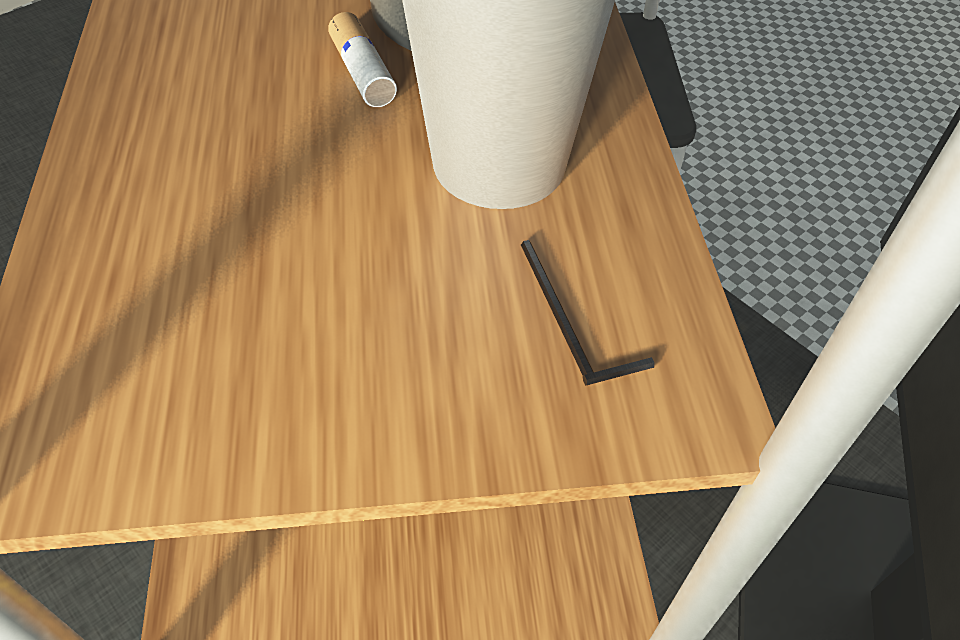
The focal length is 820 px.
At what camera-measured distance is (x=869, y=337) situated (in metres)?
0.180

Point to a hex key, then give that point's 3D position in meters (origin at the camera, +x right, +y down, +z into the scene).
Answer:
(570, 333), at (0.029, 0.004, 0.265)

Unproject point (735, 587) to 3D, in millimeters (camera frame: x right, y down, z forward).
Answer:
(91, 95, 292)

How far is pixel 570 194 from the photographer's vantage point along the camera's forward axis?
30.9cm

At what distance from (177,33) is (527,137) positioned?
0.190m

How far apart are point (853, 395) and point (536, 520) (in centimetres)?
25.3

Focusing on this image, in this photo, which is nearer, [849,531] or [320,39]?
[320,39]

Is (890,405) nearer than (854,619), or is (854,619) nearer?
(854,619)

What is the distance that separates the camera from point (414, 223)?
29.8 centimetres

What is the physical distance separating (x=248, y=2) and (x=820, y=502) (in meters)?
0.530

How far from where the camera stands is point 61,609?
58.0 cm

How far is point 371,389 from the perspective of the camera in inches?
10.00

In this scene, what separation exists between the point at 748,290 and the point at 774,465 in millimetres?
1762

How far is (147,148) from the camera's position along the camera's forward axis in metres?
0.320

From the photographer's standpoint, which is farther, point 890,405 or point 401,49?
point 890,405

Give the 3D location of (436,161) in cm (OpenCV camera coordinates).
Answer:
(-1.6, -5.8, 30.2)

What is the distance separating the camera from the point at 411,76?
35.2cm

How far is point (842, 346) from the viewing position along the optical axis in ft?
0.619
